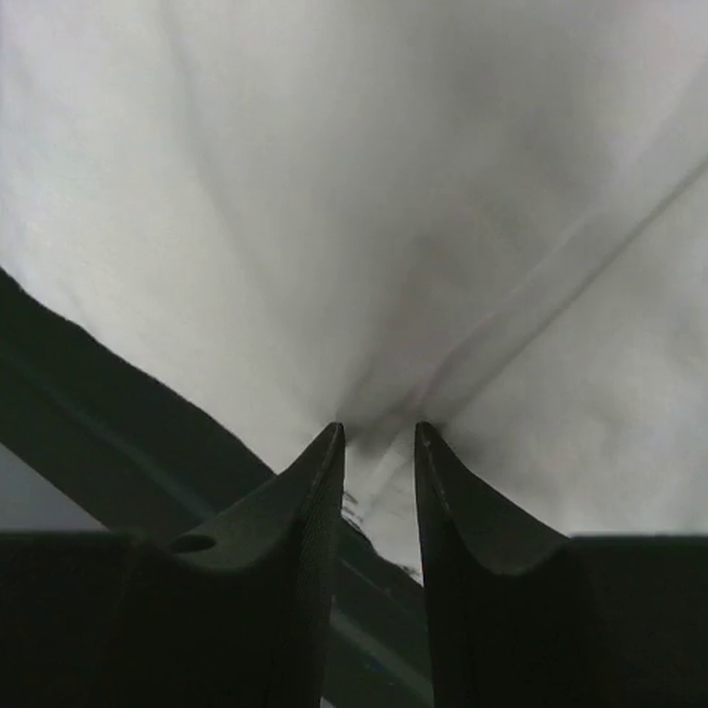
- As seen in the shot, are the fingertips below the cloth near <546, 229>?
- yes
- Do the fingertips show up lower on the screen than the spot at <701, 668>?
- no
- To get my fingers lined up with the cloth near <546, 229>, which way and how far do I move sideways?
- right 3 cm
